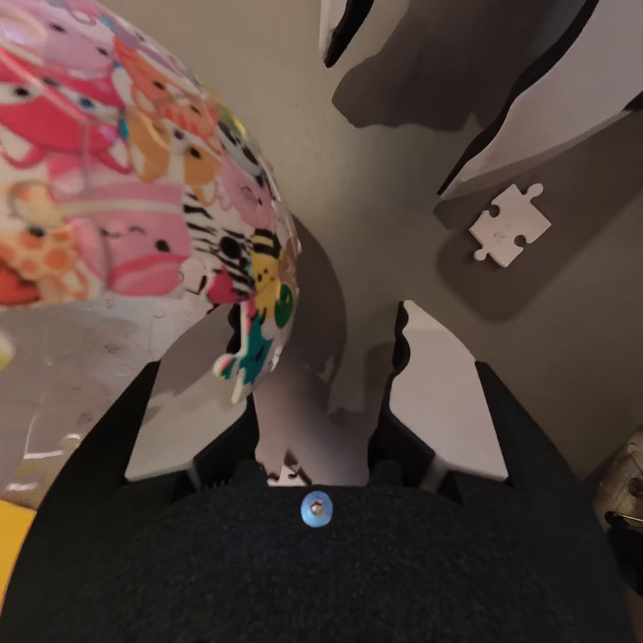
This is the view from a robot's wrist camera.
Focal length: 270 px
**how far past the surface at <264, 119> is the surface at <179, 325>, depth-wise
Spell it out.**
Twenty-two millimetres.

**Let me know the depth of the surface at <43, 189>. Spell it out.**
Thirty-three millimetres.

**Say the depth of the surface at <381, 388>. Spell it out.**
One hundred fifty-five millimetres.

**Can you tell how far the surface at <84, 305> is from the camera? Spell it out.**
One hundred thirty-seven millimetres.

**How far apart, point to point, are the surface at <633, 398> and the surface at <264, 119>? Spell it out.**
Two hundred thirty-seven millimetres.

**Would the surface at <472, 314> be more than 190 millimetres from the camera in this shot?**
No.

